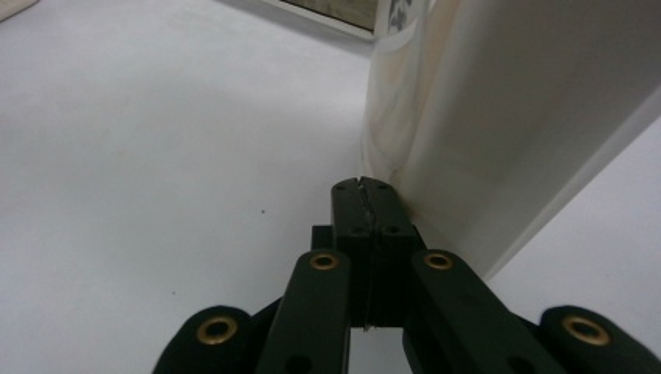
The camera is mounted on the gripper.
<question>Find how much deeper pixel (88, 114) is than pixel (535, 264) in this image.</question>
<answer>About 0.049m.</answer>
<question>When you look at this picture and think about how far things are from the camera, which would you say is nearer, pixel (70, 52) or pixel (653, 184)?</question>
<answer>Looks like pixel (653, 184).</answer>
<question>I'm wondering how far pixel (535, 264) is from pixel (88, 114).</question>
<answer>That's roughly 0.228m.</answer>
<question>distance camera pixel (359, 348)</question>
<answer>Maybe 0.116m.</answer>
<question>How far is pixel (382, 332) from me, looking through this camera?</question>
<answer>Pixel (382, 332) sits about 0.119m away.</answer>
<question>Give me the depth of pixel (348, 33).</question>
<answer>0.220m.</answer>
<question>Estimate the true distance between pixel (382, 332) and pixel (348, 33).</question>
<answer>Close to 0.182m.</answer>
